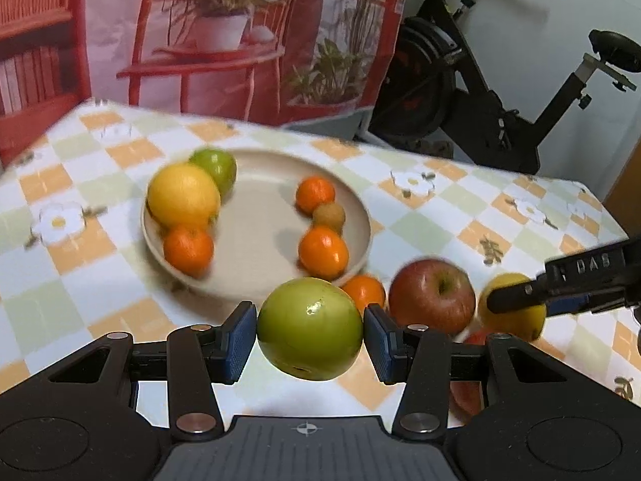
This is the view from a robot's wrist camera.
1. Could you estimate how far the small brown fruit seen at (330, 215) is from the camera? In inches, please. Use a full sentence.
The range from the camera to the small brown fruit seen at (330, 215) is 13.2 in.
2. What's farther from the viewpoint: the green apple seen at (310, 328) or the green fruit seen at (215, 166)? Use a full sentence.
Out of the green apple seen at (310, 328) and the green fruit seen at (215, 166), the one further from the camera is the green fruit.
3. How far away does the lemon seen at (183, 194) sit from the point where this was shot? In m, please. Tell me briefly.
The depth of the lemon seen at (183, 194) is 0.285 m.
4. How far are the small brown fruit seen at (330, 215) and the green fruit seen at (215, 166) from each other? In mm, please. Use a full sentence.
The 3D distance between the small brown fruit seen at (330, 215) and the green fruit seen at (215, 166) comes to 112 mm.
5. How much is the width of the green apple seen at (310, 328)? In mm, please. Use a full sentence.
The green apple seen at (310, 328) is approximately 42 mm in width.
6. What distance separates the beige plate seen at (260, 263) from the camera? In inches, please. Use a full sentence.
In camera coordinates, the beige plate seen at (260, 263) has a depth of 12.1 in.
